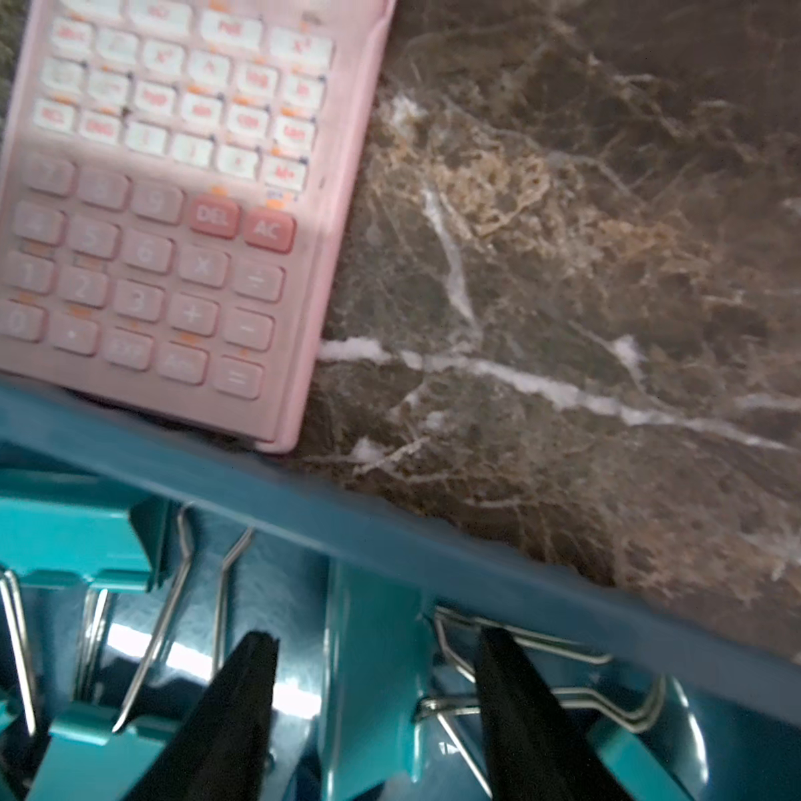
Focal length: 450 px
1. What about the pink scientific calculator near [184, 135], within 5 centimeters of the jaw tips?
no
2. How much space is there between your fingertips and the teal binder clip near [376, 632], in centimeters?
1.1
